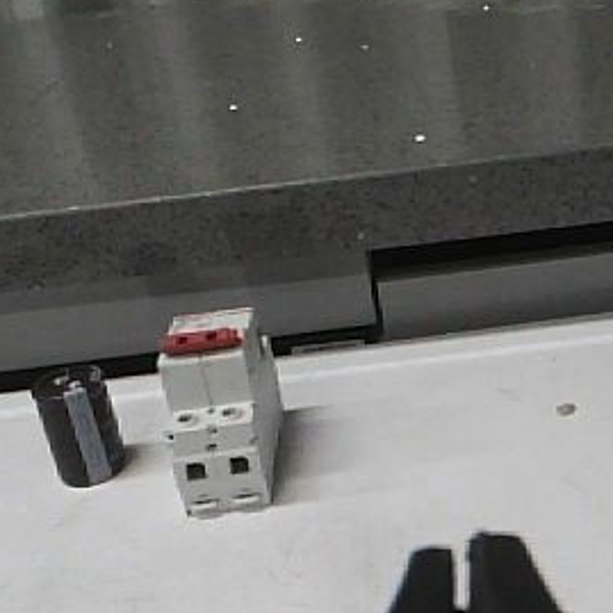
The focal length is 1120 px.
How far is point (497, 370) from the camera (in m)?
0.543
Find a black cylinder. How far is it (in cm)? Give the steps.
Position in the image: (71, 399)
Edges: (63, 370), (98, 481)
Size in pixels = √((98 - 63)² + (481 - 370)²) = 116 px
True size ≈ 5.0 cm
Distance = focal length · true size / size in pixels = 1120 · 5.0 / 116 = 48.3 cm
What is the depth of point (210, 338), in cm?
45.0
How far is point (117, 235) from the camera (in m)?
0.533
